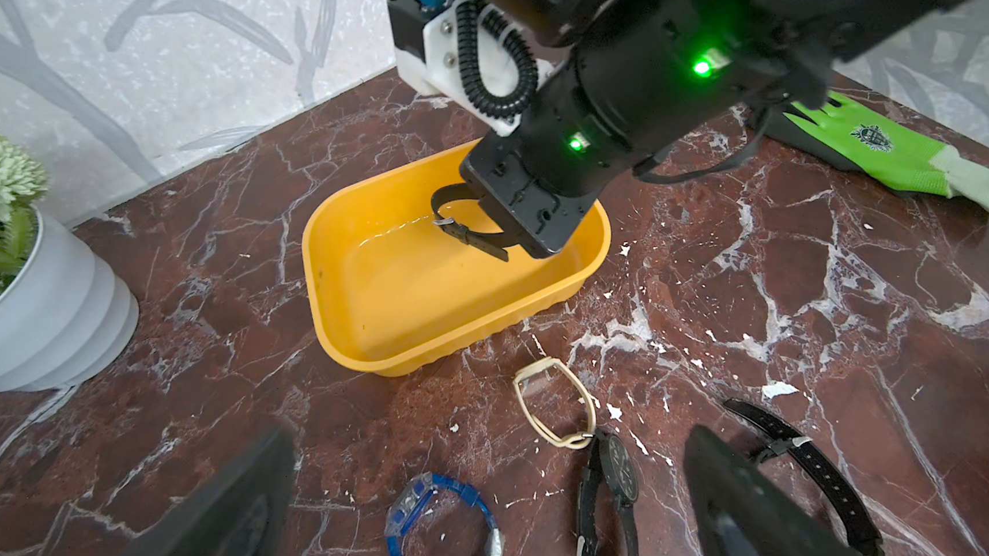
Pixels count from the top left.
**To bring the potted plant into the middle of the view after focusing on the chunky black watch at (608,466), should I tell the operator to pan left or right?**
Left.

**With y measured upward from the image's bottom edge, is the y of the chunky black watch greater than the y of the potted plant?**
No.

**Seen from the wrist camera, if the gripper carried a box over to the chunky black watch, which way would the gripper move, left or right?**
Right.

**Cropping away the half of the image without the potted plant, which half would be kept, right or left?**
Left.

